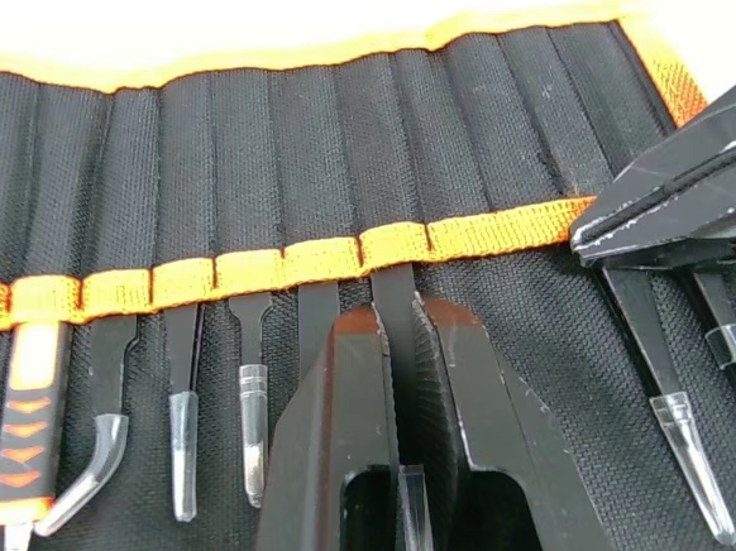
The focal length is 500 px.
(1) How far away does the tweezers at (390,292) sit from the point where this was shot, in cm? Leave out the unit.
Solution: 10.7
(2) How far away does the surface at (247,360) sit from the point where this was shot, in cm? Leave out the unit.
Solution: 10.3
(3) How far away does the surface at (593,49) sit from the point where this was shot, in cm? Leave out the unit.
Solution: 14.0
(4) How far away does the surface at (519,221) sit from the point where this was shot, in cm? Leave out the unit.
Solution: 11.4
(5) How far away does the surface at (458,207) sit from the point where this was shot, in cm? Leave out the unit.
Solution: 11.7
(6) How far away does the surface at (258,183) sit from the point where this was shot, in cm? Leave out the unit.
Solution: 11.7
